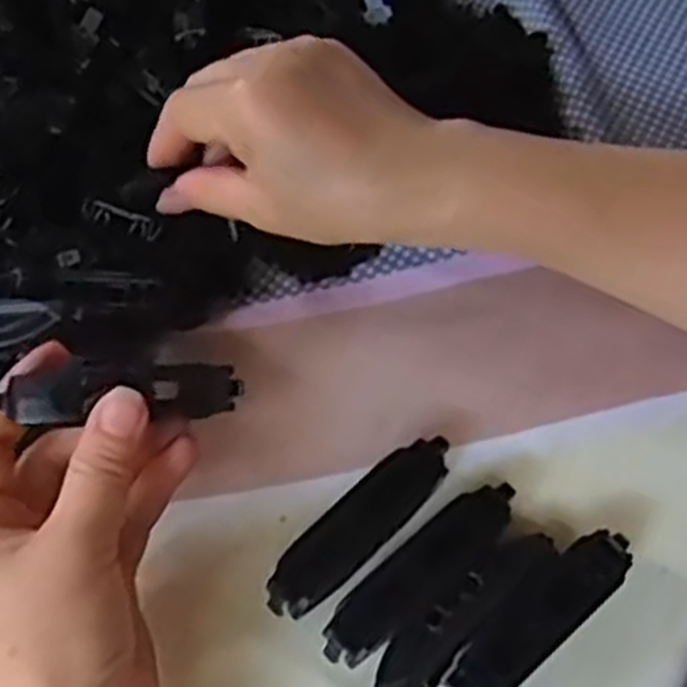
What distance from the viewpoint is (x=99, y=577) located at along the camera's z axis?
29.1 centimetres

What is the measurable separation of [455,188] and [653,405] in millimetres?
118

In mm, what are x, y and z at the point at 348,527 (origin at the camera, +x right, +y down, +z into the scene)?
(2, 63, 355)

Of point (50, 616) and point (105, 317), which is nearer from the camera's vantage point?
point (50, 616)

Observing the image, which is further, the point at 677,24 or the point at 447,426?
the point at 677,24

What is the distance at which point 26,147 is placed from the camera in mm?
403

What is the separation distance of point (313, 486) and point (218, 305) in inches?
3.66

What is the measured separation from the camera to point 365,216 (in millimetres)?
352

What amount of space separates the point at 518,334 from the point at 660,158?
0.089 m

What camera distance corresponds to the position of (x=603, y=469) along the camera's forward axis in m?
0.373

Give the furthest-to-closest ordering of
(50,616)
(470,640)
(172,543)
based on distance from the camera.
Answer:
1. (172,543)
2. (470,640)
3. (50,616)

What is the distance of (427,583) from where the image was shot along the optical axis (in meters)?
0.342

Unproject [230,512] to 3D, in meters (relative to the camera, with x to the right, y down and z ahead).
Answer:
(-0.042, 0.062, 0.375)

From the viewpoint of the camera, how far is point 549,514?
367 millimetres

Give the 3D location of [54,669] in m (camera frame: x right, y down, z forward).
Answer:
(-0.077, 0.086, 0.275)

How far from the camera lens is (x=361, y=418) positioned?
0.390 m

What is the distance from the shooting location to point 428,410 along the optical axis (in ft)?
1.277

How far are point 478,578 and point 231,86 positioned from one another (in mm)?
189

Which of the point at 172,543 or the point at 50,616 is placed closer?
the point at 50,616

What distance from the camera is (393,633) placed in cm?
33.5

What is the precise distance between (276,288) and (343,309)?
0.107 feet

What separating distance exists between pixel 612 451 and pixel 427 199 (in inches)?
4.68

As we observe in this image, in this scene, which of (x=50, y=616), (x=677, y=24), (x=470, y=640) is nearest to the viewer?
(x=50, y=616)
